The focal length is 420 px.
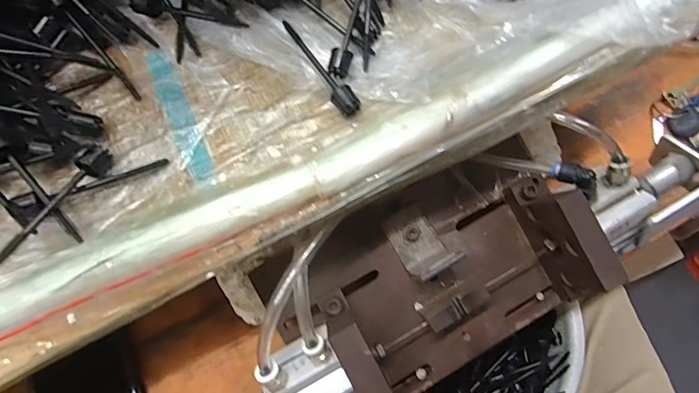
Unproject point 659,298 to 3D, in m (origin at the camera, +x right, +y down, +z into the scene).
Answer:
(0.754, 0.249, 0.962)

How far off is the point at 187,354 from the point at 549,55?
36.5 centimetres

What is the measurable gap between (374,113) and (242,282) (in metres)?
0.171

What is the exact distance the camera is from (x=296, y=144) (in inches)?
10.57

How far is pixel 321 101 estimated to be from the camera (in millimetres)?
282

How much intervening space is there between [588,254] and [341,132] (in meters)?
0.182

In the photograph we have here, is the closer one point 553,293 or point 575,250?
point 575,250

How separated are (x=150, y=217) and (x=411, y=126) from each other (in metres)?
0.162

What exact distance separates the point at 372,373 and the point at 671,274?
3.370ft

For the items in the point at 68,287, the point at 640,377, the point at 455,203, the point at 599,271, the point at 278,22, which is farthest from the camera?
the point at 640,377

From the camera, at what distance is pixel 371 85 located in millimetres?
278

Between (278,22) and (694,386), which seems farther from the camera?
(694,386)

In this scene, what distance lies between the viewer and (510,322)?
1.088 feet

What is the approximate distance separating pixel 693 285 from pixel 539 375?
2.309 feet

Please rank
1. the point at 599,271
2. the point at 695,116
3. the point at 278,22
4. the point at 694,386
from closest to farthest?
the point at 599,271, the point at 278,22, the point at 695,116, the point at 694,386

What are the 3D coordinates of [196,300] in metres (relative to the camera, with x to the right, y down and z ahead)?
(-0.132, 0.091, 0.374)

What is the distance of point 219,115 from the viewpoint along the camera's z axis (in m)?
0.284

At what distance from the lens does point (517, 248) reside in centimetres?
33.6

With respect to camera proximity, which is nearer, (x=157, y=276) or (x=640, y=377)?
(x=157, y=276)

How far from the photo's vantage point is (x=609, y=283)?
26.6cm

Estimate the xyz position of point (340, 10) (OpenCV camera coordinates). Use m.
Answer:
(-0.006, -0.133, 0.304)

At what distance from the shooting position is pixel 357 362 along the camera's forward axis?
25.4 centimetres

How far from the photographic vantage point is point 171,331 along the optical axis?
370 mm
